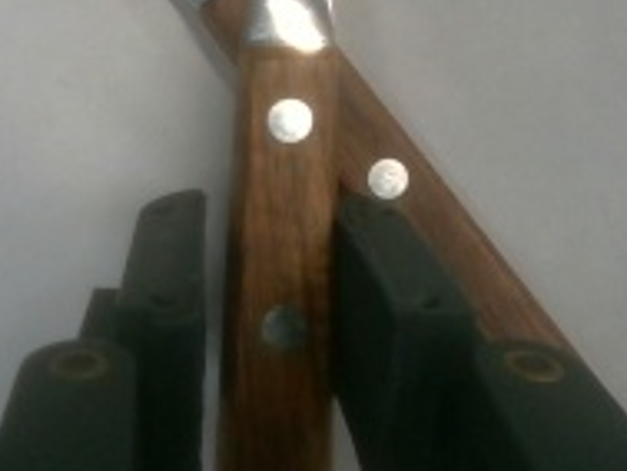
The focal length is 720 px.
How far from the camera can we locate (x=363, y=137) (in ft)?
0.306

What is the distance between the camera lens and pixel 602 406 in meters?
0.069

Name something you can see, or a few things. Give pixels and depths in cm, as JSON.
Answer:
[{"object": "fork", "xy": [273, 349], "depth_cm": 8.3}]

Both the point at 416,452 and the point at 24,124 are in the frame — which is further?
the point at 24,124

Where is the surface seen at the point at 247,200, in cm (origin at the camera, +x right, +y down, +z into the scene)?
(-0.8, -0.4, 8.5)

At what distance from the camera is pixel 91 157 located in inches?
4.33

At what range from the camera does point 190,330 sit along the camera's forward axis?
6.8 centimetres

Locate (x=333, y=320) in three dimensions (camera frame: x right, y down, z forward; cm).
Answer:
(0.2, 1.0, 8.5)

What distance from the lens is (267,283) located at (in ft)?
0.275

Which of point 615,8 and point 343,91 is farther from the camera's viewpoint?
point 615,8

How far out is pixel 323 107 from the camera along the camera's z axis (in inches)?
3.44

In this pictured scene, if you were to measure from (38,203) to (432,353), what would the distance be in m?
0.068

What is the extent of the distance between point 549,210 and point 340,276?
51 millimetres

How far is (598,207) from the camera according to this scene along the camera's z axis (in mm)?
124

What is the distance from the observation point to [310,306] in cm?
8.5

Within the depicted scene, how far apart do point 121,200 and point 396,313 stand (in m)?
0.056

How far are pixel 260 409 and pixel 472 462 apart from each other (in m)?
0.024

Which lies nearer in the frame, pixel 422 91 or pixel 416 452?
pixel 416 452
